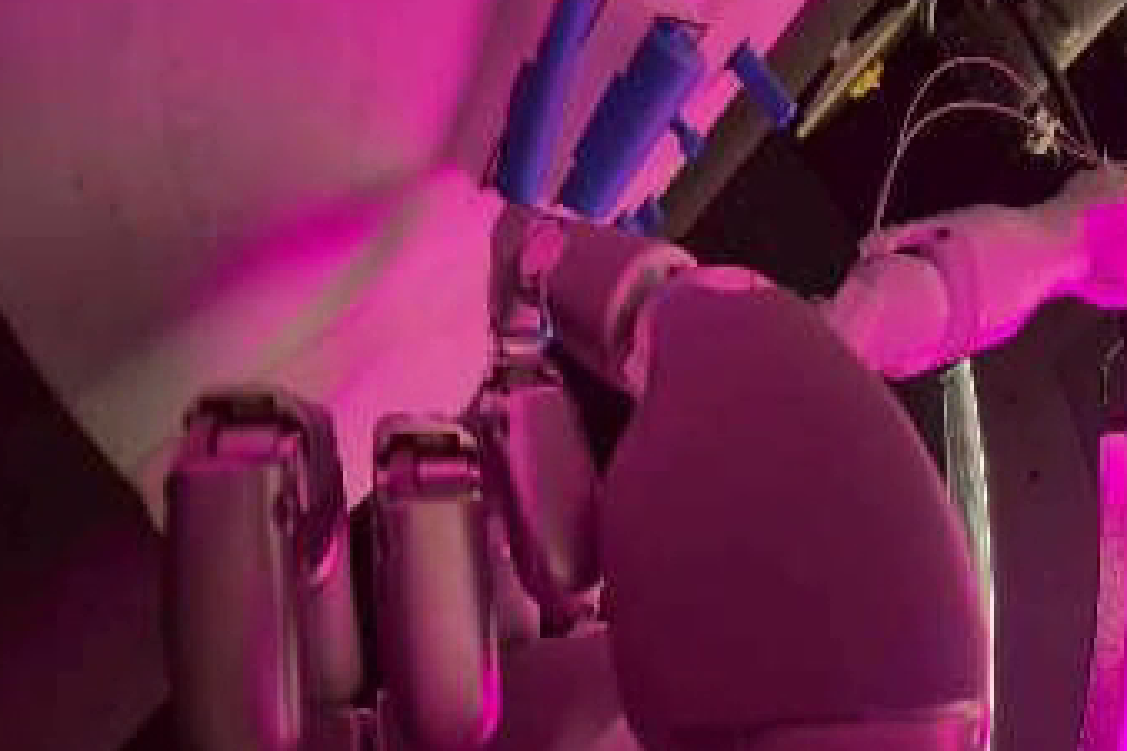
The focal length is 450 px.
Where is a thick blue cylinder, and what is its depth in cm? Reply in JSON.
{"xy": [665, 68], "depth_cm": 12.0}
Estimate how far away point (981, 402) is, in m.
1.95
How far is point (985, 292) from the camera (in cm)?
31.5
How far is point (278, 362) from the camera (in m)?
0.12
